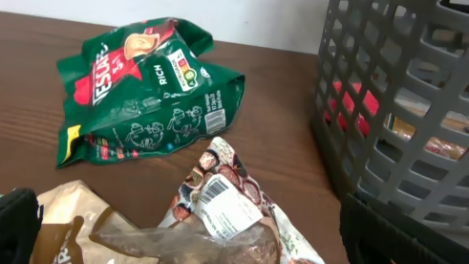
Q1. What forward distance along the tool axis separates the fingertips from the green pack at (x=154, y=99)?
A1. Something like 20.2 centimetres.

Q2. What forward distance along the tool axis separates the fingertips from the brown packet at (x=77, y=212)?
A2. Around 9.6 centimetres to go.

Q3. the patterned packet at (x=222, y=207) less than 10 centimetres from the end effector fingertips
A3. no

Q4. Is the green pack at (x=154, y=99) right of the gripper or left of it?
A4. The green pack at (x=154, y=99)? left.

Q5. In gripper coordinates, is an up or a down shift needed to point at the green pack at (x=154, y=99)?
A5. To aim directly at the green pack at (x=154, y=99), the end effector must shift, in its own frame, down.

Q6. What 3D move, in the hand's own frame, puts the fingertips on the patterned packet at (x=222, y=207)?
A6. Move the gripper 2.5 centimetres right, 10.4 centimetres down and 10.2 centimetres forward.

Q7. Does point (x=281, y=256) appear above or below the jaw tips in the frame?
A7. In the frame, point (x=281, y=256) is below the jaw tips.

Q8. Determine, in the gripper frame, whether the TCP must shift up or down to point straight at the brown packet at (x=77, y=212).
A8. To aim directly at the brown packet at (x=77, y=212), the end effector must shift, in its own frame, down.

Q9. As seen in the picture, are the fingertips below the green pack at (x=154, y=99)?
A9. Yes.

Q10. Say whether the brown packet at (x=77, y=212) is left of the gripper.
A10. yes

